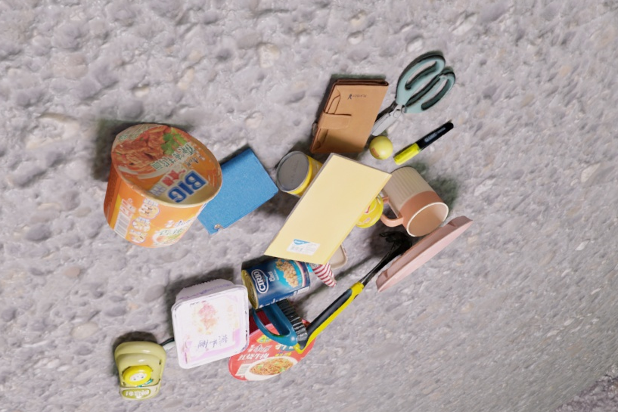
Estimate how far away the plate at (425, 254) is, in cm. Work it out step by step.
Opposite edges: (377, 287), (467, 217)
Real size across the line of sight ≈ 22.0 cm
Apparent size = √((467 - 377)² + (287 - 217)²) = 114 px
Focal length ≈ 690 px
Depth = focal length × real size / apparent size = 690 × 22.0 / 114 = 133.2 cm
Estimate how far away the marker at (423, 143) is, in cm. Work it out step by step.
Opposite edges: (394, 161), (453, 124)
Real size across the line of sight ≈ 12.5 cm
Apparent size = √((453 - 394)² + (161 - 124)²) = 70 px
Depth = focal length × real size / apparent size = 690 × 12.5 / 70 = 123.2 cm
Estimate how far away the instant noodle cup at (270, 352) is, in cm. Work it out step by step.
Opposite edges: (270, 318), (234, 378)
Real size across the line of sight ≈ 14.2 cm
Apparent size = √((270 - 234)² + (378 - 318)²) = 70 px
Depth = focal length × real size / apparent size = 690 × 14.2 / 70 = 140.0 cm
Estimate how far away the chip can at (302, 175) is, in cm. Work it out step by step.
Opposite edges: (276, 164), (381, 213)
Real size across the line of sight ≈ 19.6 cm
Apparent size = √((381 - 276)² + (213 - 164)²) = 116 px
Depth = focal length × real size / apparent size = 690 × 19.6 / 116 = 116.6 cm
